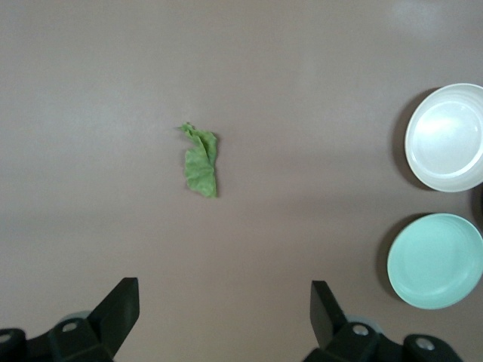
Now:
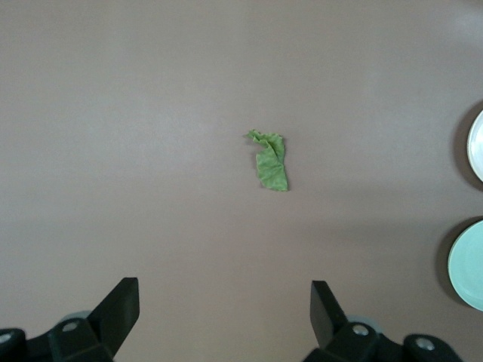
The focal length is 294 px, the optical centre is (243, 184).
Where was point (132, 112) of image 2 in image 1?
[34, 111]
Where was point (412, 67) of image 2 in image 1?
[349, 58]
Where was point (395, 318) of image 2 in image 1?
hidden
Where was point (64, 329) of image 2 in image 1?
on the gripper
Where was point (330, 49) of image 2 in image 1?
[261, 36]
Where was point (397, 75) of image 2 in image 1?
[334, 67]
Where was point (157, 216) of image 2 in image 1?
[75, 229]
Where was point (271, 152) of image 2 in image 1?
[202, 152]
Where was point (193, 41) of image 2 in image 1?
[102, 25]
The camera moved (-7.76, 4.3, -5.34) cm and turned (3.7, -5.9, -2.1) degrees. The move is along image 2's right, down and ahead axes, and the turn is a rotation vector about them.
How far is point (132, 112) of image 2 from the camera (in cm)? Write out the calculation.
Match in image 1: (34, 111)
Lens distortion: small
Without the rotation = (34, 111) rotated by (-3.7, 5.9, 2.1) degrees = (81, 128)
Shift in x = 81 - 132 = -51 px
Pixels from centre = 81 - 243 = -162 px
Depth = (focal length * move right - pixels from centre * move ahead) / shift = (294 * (-7.76) - (-162) * (-5.34)) / (-51) = (-2281.44 - 865.08) / (-51) = -3146.52 / (-51) = 61.7 cm
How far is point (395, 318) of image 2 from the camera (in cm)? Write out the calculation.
Match in image 1: hidden, so can't triangulate
Depth by eye ~ 61.3 cm
